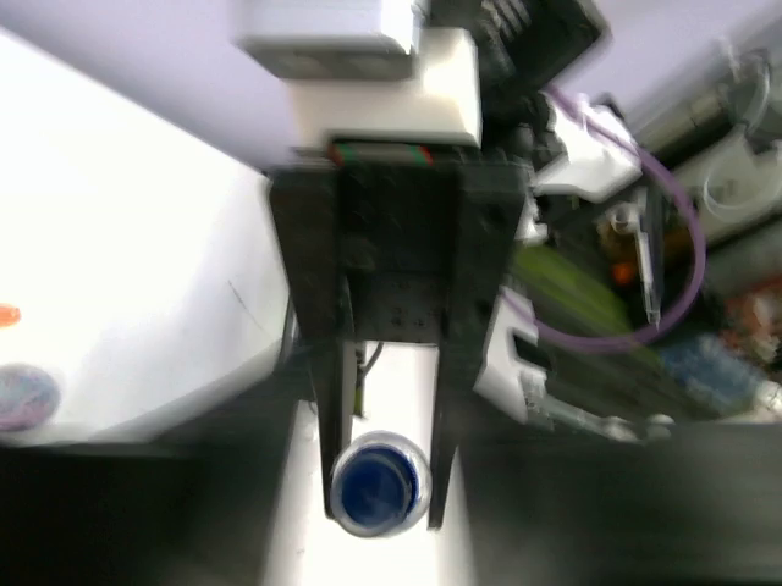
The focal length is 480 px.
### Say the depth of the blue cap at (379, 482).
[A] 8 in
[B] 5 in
[B]

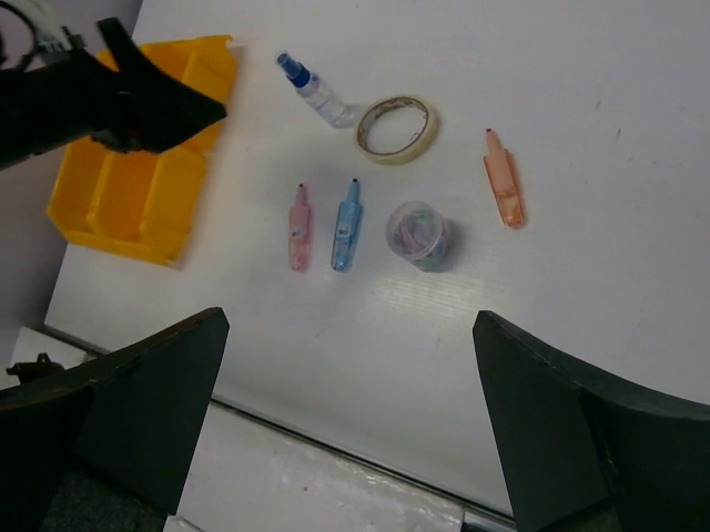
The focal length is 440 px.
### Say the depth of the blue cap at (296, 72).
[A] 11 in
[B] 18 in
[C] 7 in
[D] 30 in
[B]

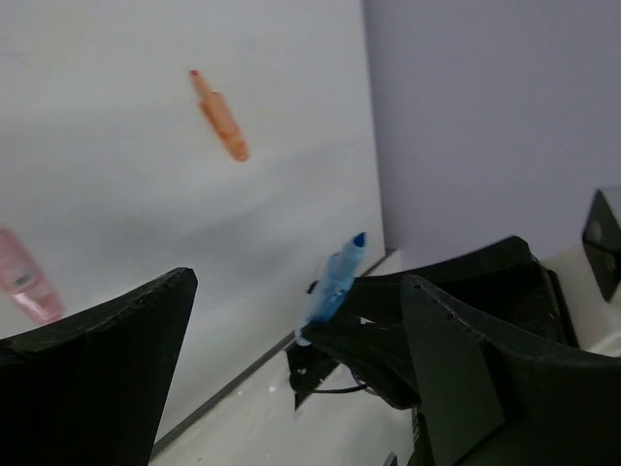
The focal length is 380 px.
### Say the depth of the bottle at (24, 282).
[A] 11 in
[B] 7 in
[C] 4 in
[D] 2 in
[A]

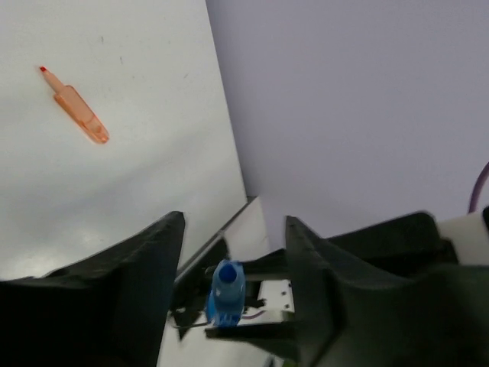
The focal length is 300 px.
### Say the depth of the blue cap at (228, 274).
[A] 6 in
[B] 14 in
[A]

